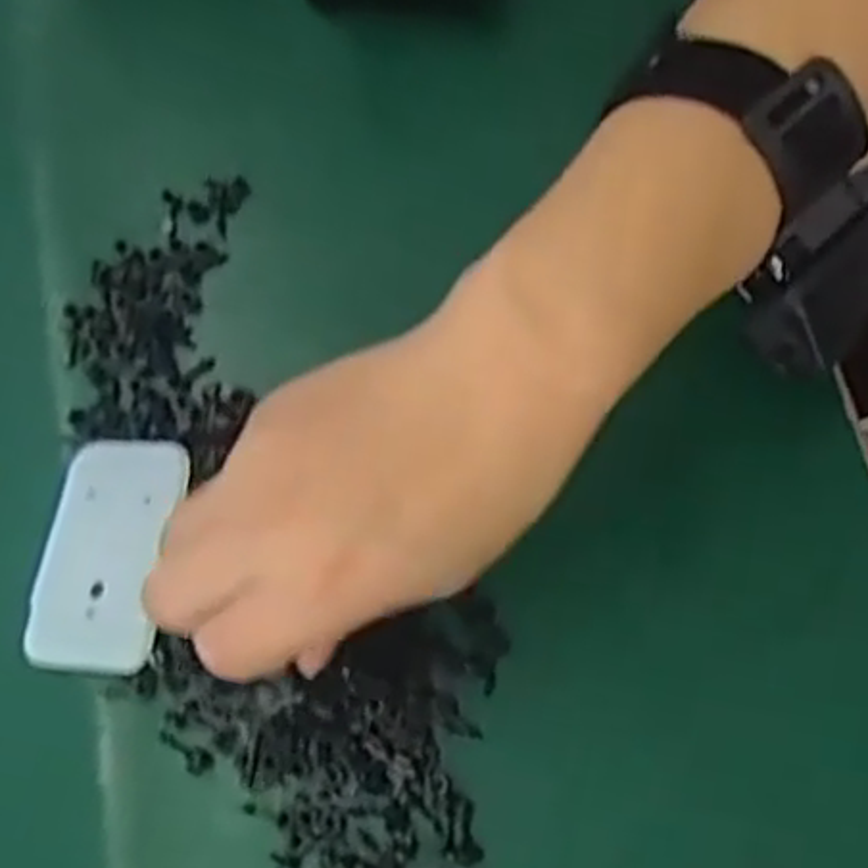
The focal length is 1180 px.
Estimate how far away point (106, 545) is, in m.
0.352
